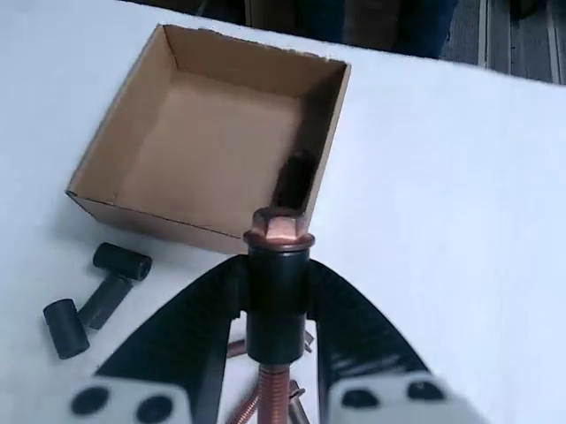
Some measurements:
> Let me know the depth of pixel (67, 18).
around 38.1 cm
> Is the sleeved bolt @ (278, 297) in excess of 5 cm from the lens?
yes
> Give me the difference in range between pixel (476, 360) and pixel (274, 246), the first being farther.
around 13.8 cm
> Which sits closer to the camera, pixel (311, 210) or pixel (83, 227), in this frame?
pixel (311, 210)
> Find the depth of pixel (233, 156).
around 31.7 cm
